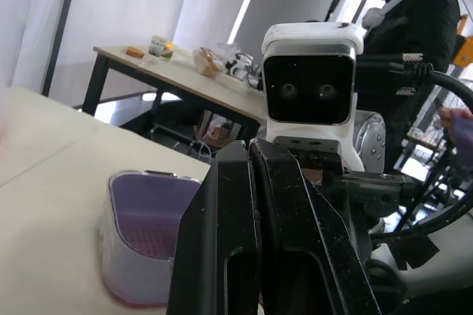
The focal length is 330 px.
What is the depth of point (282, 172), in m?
0.071
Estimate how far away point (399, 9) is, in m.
0.988
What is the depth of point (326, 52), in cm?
14.6
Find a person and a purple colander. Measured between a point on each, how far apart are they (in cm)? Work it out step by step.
Person: pixel (411, 2), depth: about 97.1 cm
Purple colander: pixel (147, 237), depth: about 38.0 cm
Difference across the image: about 83.7 cm
Depth difference = 97.1 - 38.0 = 59.1 cm
Total distance = sqrt(difference across the image^2 + depth difference^2) = sqrt(83.7^2 + 59.1^2) = 102.5 cm
